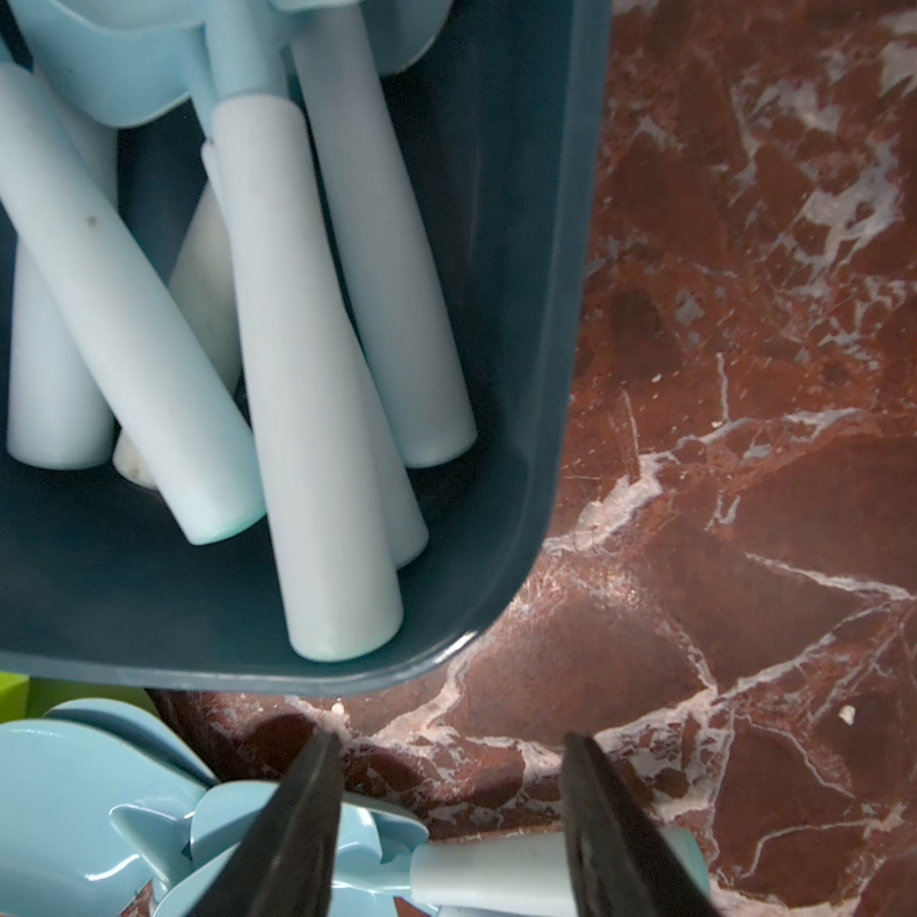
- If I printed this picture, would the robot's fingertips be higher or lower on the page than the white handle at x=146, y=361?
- lower
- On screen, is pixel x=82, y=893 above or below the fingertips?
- below
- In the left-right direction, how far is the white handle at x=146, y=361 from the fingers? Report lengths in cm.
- 7.0 cm to the left
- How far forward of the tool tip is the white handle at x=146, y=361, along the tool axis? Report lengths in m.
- 0.051 m
